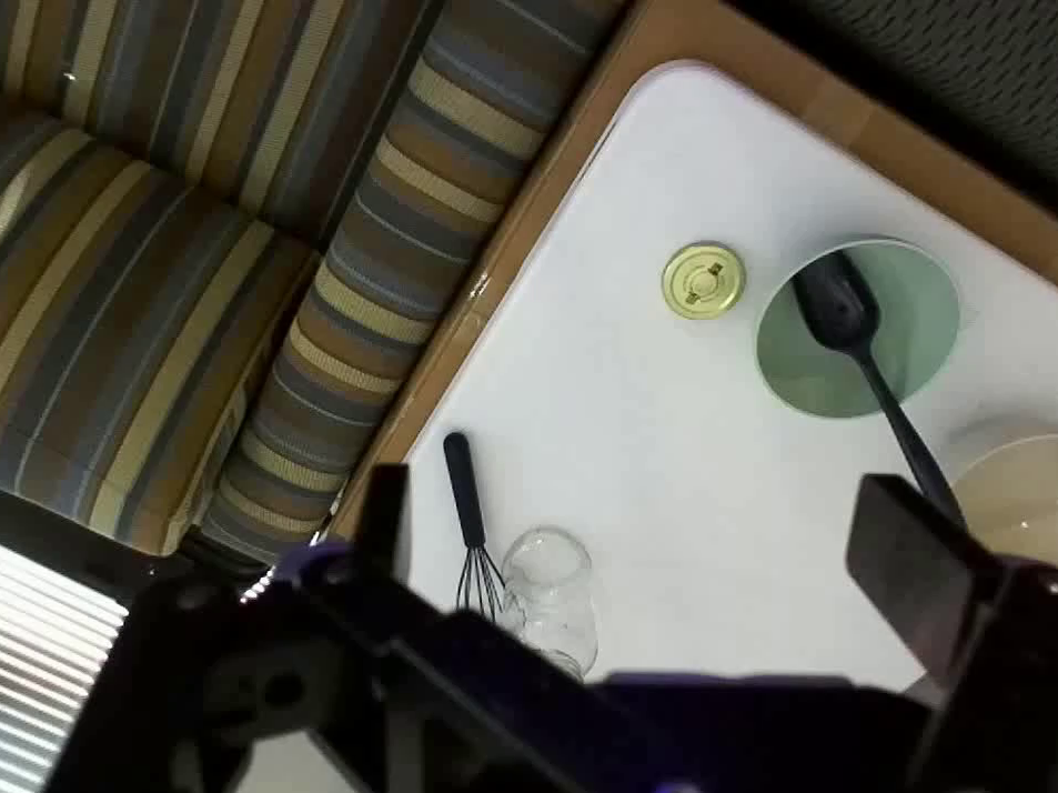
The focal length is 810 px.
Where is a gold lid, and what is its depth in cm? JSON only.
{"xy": [704, 281], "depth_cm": 68.2}
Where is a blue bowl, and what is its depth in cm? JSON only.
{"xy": [926, 304], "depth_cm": 63.9}
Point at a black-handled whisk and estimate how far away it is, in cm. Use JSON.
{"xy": [466, 490], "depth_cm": 79.8}
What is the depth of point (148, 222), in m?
0.856
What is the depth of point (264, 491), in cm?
90.5
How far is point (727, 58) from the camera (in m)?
0.636
